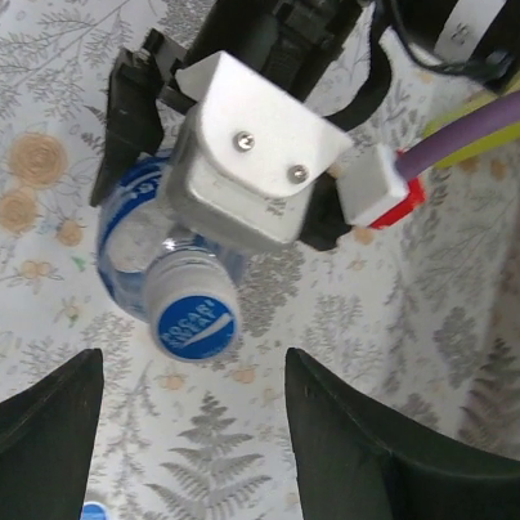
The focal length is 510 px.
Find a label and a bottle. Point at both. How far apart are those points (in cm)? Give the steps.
Label: at (482, 1), depth ≈ 16.5 cm
Bottle: at (164, 272), depth ≈ 16.5 cm
Offset in the image plane ≈ 13.8 cm
Depth offset = 16.5 − 16.5 = 0.0 cm
Total distance = √(offset in the image plane² + depth offset²) = √(13.8² + 0.0²) = 13.8 cm
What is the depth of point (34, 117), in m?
0.365
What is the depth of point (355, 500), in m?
0.082
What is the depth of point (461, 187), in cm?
48.1
